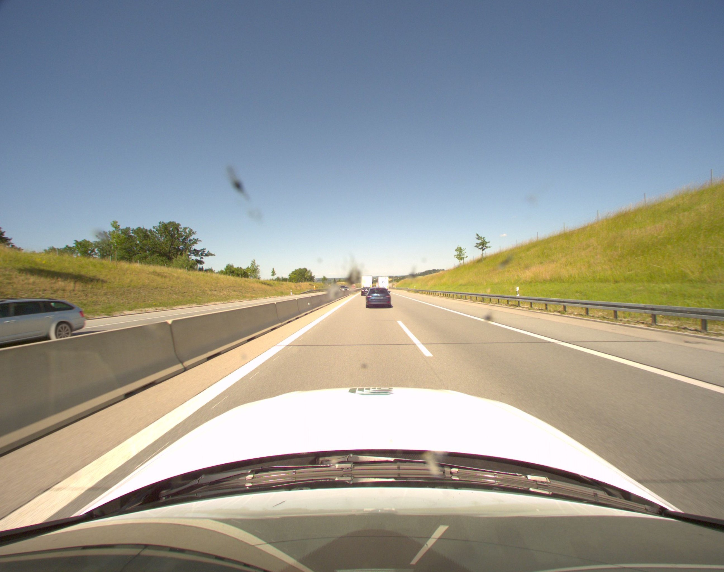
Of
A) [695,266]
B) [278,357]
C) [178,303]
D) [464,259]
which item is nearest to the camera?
[278,357]

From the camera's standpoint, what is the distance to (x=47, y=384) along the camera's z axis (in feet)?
10.4

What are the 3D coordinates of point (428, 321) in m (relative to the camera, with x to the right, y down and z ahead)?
(2.60, 1.55, 11.49)

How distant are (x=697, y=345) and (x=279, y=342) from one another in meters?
10.5

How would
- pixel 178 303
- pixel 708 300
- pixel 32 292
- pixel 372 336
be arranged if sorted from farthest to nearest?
pixel 178 303 > pixel 32 292 > pixel 708 300 > pixel 372 336

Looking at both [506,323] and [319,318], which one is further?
[319,318]

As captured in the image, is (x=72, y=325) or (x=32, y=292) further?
(x=32, y=292)

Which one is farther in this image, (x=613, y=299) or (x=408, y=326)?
(x=613, y=299)

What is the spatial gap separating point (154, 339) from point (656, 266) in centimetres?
1915

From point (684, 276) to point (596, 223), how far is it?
18.6 metres

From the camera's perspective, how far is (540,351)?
6.11 meters

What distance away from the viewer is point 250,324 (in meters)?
8.70

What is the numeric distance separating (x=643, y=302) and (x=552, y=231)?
26828 mm

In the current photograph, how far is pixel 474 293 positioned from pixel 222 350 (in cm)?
2181

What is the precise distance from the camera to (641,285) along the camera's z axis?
41.1 ft

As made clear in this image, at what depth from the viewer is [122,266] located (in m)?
29.9

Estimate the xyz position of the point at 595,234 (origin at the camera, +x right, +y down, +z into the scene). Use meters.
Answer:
(19.62, -4.23, 23.22)

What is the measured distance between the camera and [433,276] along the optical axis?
211ft

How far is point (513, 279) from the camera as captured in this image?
81.8 ft

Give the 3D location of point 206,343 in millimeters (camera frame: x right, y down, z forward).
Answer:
(-3725, 1359, 6273)

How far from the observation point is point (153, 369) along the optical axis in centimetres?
467

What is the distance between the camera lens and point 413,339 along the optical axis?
758 cm

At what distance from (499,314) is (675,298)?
20.2 ft
